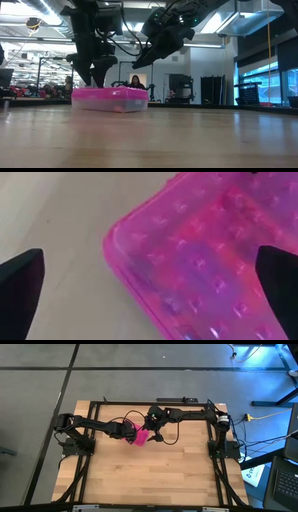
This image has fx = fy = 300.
the lid seen at (224,253) side relative to gripper (left/right) ... right
the lid seen at (224,253) depth value ... 0.208 metres
